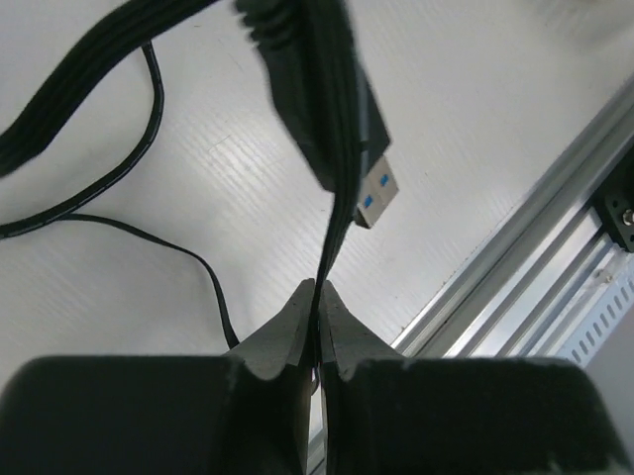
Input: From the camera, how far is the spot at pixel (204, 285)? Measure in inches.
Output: Its depth is about 8.6 inches.
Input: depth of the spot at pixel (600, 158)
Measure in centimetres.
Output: Around 32.2 centimetres.
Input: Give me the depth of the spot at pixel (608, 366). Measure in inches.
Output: Its depth is about 14.1 inches.
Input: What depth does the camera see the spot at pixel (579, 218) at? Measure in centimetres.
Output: Looks like 32.3 centimetres.
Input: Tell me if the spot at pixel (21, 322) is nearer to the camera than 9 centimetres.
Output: no
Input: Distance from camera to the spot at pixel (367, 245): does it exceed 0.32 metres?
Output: no
